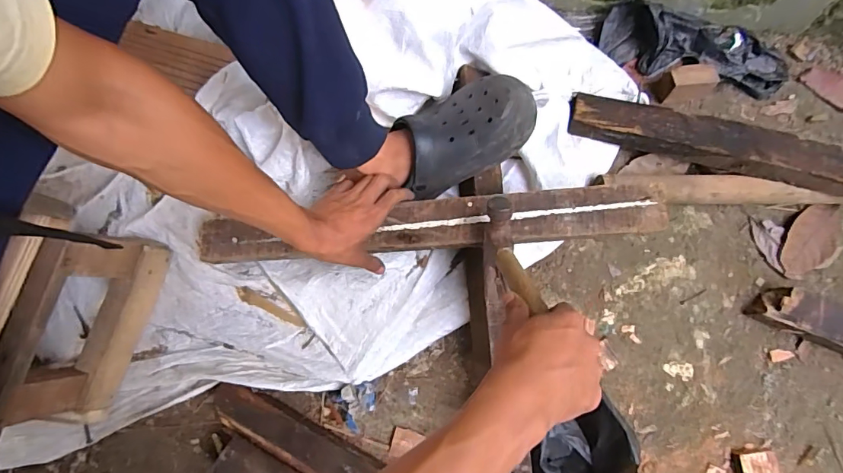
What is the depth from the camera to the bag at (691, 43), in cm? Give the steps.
Opposite edges: (600, 25), (788, 80)
Real span across the line of sight ≈ 32.1 cm
Span in pixels = √((788 - 600)² + (80 - 25)²) = 196 px
Focal length ≈ 450 px
Depth = focal length · real span / span in pixels = 450 · 32.1 / 196 = 73.7 cm
